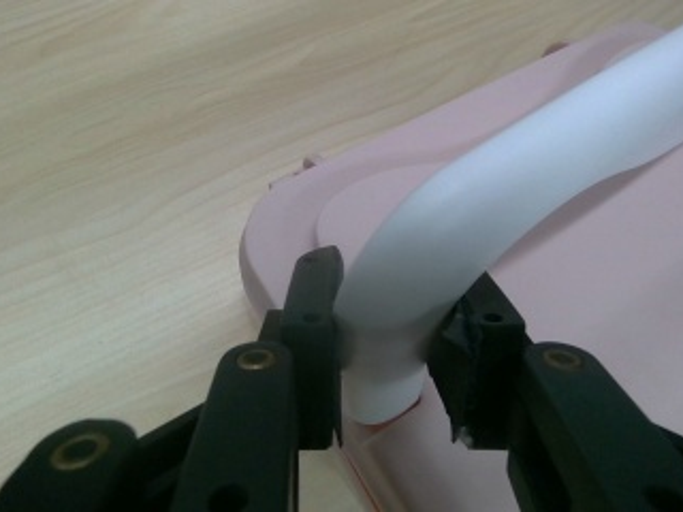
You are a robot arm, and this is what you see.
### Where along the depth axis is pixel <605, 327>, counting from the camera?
Somewhere near 14.5 cm.

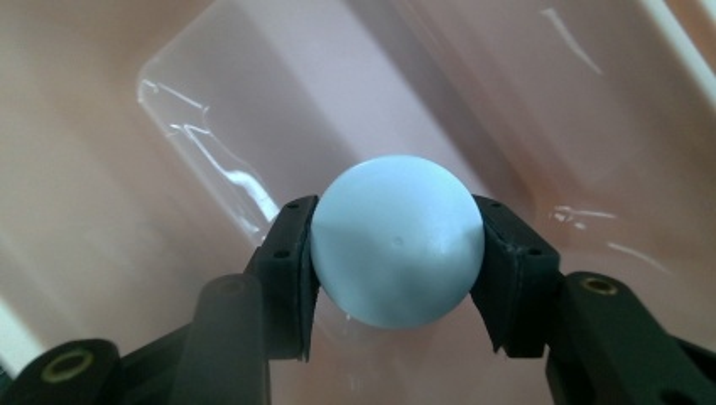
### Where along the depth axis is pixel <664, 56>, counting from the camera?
Somewhere near 18.7 cm.

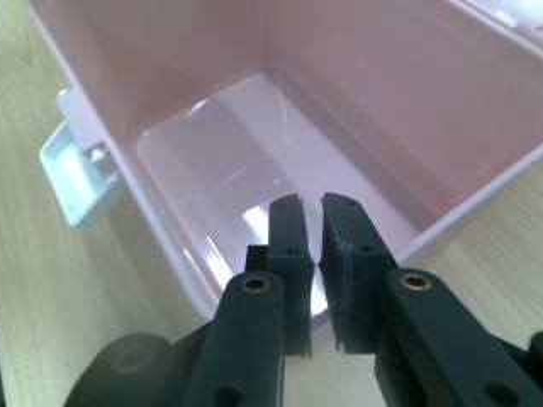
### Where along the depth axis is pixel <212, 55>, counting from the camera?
Somewhere near 28.0 cm.

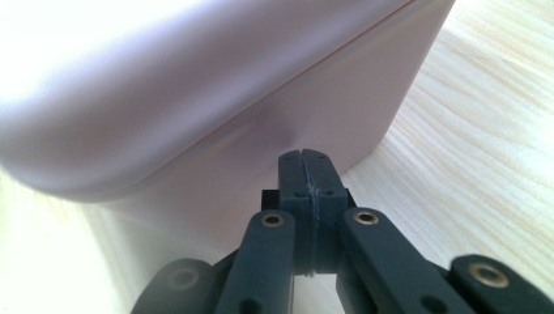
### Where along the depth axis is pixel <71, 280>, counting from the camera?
Somewhere near 17.8 cm.

